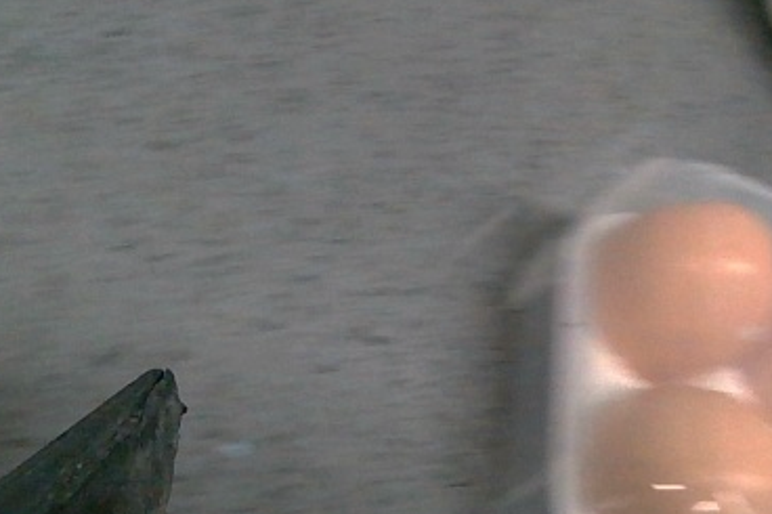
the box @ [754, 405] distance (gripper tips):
3.6 in
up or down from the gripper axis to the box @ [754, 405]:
down
